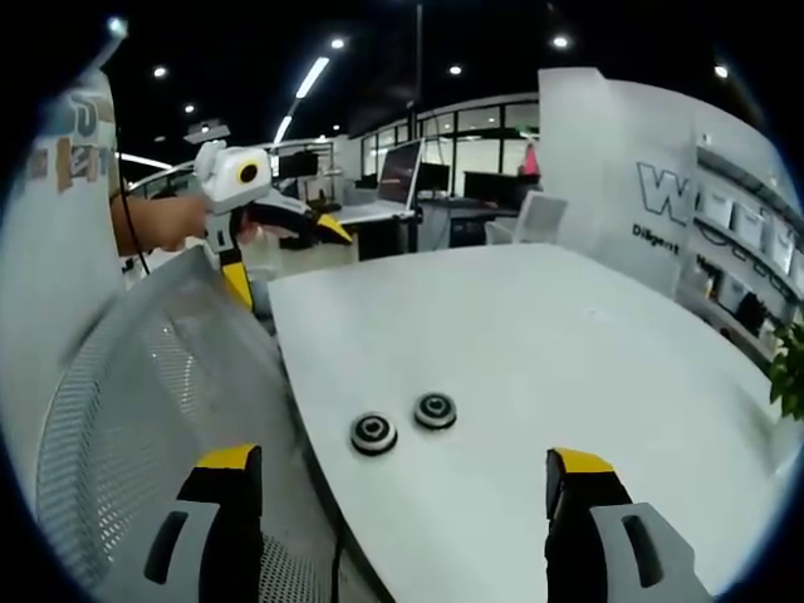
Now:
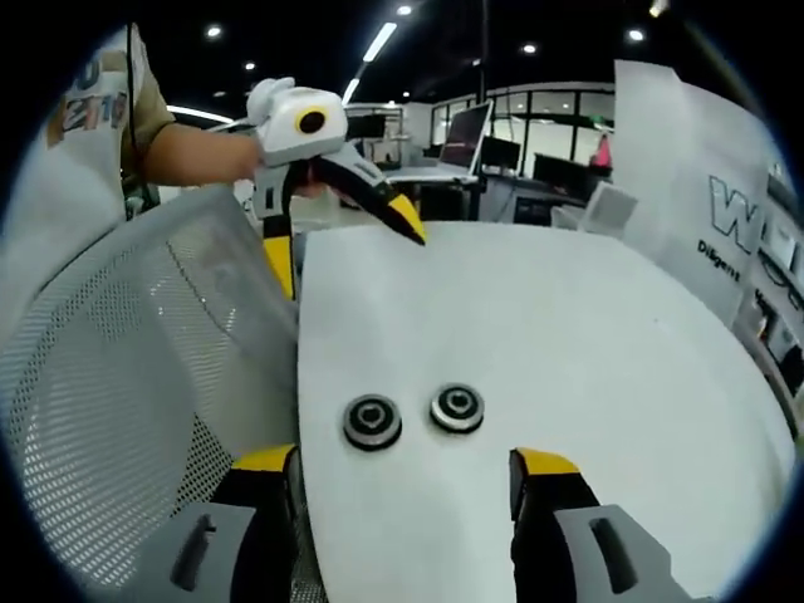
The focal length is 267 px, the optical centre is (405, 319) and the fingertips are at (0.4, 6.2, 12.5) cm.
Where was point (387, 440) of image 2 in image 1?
[388, 444]
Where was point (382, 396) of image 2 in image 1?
[377, 412]
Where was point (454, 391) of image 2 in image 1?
[430, 398]
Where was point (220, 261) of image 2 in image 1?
[204, 313]
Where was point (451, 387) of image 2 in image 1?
[428, 396]
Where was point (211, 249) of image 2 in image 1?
[195, 303]
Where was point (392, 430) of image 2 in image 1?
[391, 436]
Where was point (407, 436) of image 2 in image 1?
[402, 439]
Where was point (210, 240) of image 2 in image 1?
[193, 295]
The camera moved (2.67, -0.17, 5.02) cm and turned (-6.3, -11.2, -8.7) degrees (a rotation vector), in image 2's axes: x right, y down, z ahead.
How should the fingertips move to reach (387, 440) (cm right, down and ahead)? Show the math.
Same point in image 1: (388, 444)
Lens distortion: small
With the camera's turn undone = (388, 444) rotated by (6.3, 11.2, 8.7) degrees = (424, 410)
Shift in x = 424 - 387 = 37 px
Pixels from centre = 424 - 405 = 19 px
Depth = (focal length * move right - pixels from centre * move ahead) / shift = (267 * 2.67 - 19 * 5.02) / 37 = (712.89 - 95.38) / 37 = 617.51 / 37 = 16.7 cm
Right of the camera: about -1.2 cm
Down from the camera: about 8.2 cm
Offset = (right, down, depth) - fingertips = (-1.2, 8.2, 16.7) - (0.4, 6.2, 12.5) = (-1.6, 2.0, 4.2) cm
Between the fingers? no
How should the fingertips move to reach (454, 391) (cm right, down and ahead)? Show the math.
Same point in image 1: (430, 398)
Lens distortion: small
With the camera's turn undone = (430, 398) rotated by (6.3, 11.2, 8.7) degrees = (472, 376)
Shift in x = 472 - 454 = 18 px
Pixels from centre = 472 - 405 = 67 px
Depth = (focal length * move right - pixels from centre * move ahead) / shift = (267 * 2.67 - 67 * 5.02) / 18 = (712.89 - 336.34) / 18 = 376.55 / 18 = 20.9 cm
Right of the camera: about 4.0 cm
Down from the camera: about 5.9 cm
Offset = (right, down, depth) - fingertips = (4.0, 5.9, 20.9) - (0.4, 6.2, 12.5) = (3.6, -0.3, 8.4) cm
Between the fingers? no
